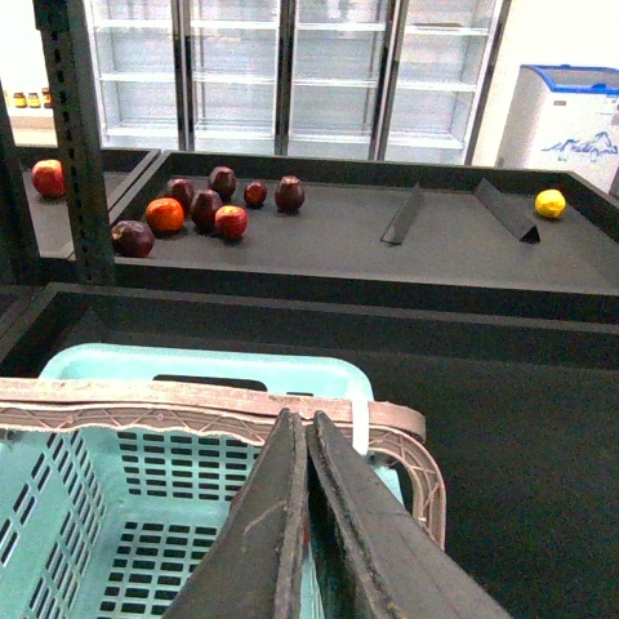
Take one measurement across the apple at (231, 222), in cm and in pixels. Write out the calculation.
Real size ≈ 7.6 cm
Endpoints: (231, 205), (231, 239)
Size in the image = 239 − 205 = 34 px
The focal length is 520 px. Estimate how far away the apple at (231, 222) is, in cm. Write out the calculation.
Depth = focal length × real size ÷ size in the image = 520 × 7.6 ÷ 34 = 116.2 cm
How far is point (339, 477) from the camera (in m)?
0.078
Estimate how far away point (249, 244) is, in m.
1.193
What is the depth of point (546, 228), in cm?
129.6
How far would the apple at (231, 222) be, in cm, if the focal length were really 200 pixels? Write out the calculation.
Depth = focal length × real size ÷ size in the image = 200 × 7.6 ÷ 34 = 44.7 cm
